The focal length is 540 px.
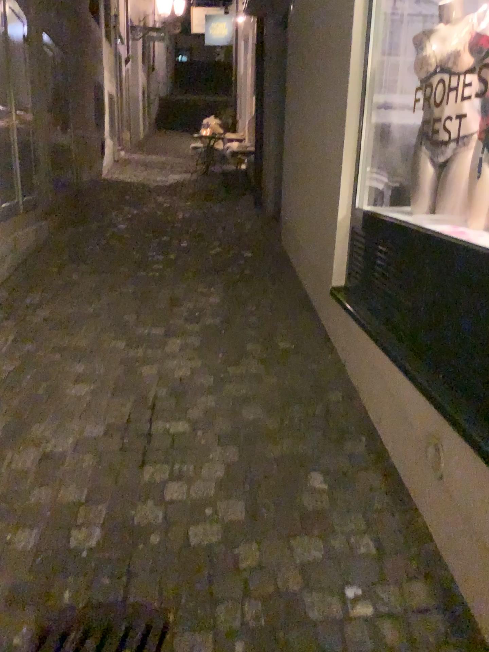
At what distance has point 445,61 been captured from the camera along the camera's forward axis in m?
2.23

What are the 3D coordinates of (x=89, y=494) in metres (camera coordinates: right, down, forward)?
(-0.57, 0.64, 1.99)

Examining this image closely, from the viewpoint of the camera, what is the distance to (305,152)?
4.14m

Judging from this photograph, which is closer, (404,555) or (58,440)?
(404,555)

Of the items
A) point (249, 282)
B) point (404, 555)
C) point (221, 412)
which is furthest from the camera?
point (249, 282)

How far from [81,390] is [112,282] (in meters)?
1.68

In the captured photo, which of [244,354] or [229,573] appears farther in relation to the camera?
[244,354]

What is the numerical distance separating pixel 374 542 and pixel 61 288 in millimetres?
3046

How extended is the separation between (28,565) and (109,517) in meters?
0.30

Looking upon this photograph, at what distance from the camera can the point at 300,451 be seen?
2244 mm

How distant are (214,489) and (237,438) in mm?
339

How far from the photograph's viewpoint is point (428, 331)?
1.94 meters

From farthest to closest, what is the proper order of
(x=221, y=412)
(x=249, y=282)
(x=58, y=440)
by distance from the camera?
1. (x=249, y=282)
2. (x=221, y=412)
3. (x=58, y=440)

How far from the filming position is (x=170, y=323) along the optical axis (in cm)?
356

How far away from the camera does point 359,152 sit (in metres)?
2.97

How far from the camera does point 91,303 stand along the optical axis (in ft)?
12.5

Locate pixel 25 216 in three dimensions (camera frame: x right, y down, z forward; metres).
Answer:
(-1.83, -0.86, 4.55)

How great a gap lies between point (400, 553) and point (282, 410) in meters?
0.94

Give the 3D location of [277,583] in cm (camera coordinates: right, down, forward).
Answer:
(10, 80, 163)

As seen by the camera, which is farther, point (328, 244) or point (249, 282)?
point (249, 282)

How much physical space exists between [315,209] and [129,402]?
5.73 feet

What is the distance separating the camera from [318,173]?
3.43 meters

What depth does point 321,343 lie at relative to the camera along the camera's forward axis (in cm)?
324
